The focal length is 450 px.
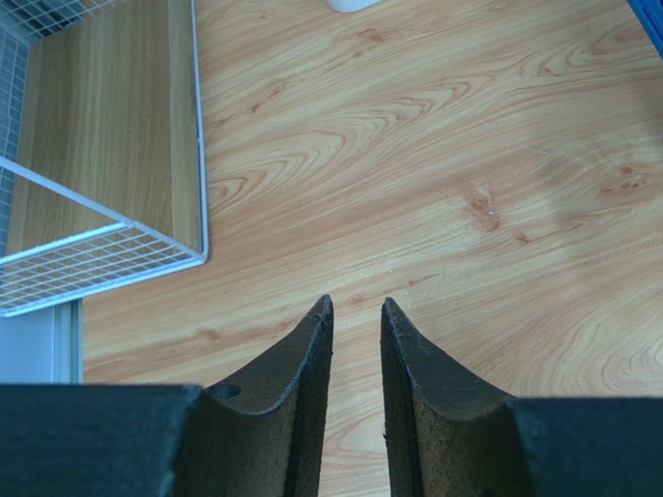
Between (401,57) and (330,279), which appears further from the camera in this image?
(401,57)

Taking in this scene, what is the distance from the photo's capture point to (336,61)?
14.64 inches

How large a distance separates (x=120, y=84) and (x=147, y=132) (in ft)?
0.235

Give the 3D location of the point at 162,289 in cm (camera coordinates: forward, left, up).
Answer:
(35.4, 13.1, -3.2)

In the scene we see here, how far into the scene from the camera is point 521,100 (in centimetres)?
30.8

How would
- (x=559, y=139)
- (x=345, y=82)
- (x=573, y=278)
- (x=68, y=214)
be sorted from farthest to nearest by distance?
(x=68, y=214) > (x=345, y=82) > (x=559, y=139) > (x=573, y=278)

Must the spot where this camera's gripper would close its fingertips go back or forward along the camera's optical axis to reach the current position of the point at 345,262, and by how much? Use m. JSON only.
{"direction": "forward", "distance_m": 0.163}

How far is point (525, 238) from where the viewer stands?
27.8cm

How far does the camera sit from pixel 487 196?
0.966 ft

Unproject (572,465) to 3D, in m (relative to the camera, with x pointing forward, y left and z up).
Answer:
(0.029, -0.016, -0.015)

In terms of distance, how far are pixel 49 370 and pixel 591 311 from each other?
15.89 inches

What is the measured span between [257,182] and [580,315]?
0.812 feet

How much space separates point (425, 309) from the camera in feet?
0.932

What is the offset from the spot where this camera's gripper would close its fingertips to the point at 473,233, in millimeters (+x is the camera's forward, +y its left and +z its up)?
(141, -86, 30)

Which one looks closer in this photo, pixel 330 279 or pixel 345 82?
pixel 330 279

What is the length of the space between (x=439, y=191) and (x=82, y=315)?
0.988ft

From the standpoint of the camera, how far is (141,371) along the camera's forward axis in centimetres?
33.7

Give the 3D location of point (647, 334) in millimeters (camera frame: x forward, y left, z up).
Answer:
(239, -178, -49)

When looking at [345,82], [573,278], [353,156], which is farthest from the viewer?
[345,82]

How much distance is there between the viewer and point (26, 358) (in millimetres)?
379

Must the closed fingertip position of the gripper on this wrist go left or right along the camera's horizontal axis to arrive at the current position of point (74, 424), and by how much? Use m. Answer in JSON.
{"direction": "left", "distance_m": 0.027}

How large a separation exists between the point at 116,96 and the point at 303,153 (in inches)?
7.88

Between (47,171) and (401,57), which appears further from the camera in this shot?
(47,171)

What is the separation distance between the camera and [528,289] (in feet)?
0.877

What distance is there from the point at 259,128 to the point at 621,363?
0.307m

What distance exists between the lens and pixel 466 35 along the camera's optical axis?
0.340m

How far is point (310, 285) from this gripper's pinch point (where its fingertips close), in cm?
16.8
